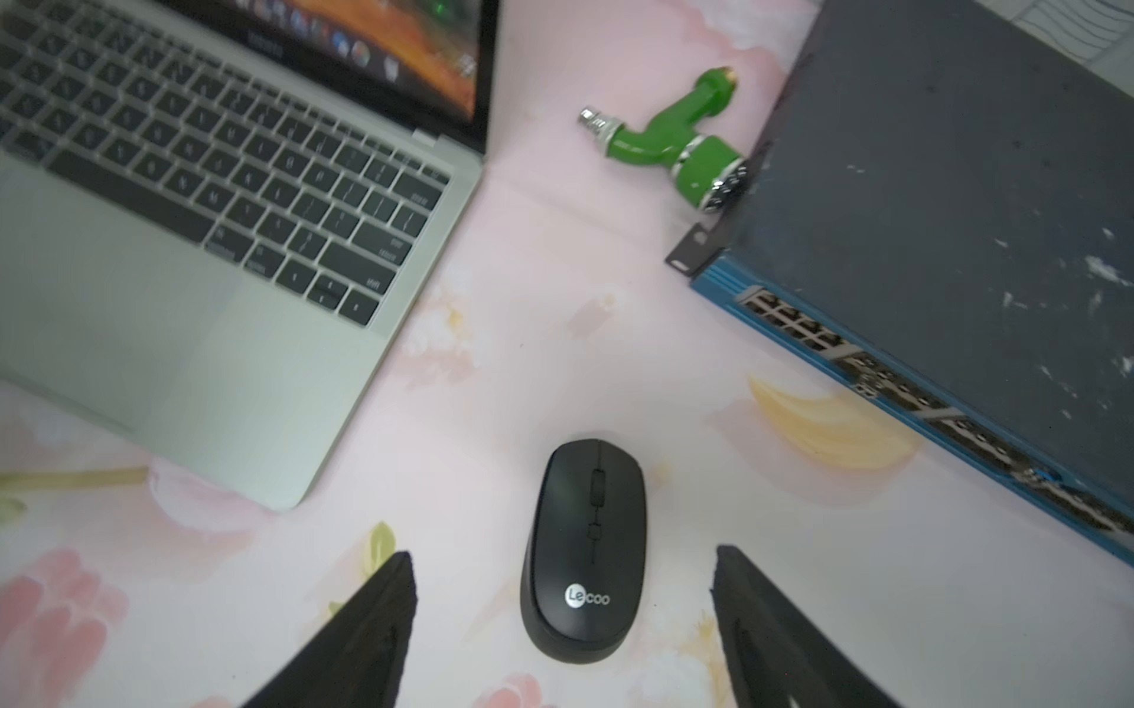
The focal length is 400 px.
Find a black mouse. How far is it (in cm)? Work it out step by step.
Position in the image: (583, 553)
Opposite edges: (529, 539), (644, 565)
Apparent size = √((644 - 529)² + (565 - 539)²) = 118 px
True size ≈ 5.9 cm
Depth = focal length · true size / apparent size = 400 · 5.9 / 118 = 20.0 cm
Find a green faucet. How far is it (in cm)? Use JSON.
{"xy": [674, 142], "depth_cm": 25.7}
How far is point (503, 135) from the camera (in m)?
0.272
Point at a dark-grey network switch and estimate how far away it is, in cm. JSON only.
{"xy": [951, 215], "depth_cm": 25.3}
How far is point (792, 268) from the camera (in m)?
0.227
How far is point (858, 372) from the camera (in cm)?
24.8
